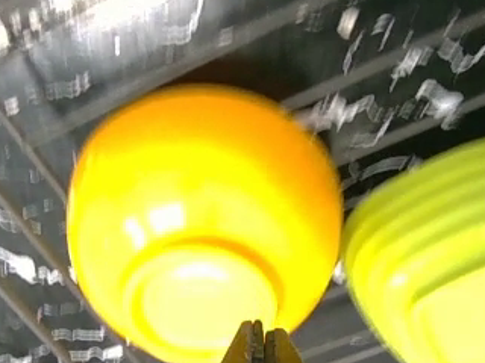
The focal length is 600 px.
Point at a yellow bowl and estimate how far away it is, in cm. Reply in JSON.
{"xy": [206, 207], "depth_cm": 19.1}
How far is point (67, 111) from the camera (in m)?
0.245
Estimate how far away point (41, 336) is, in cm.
31.8
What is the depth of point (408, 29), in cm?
22.8
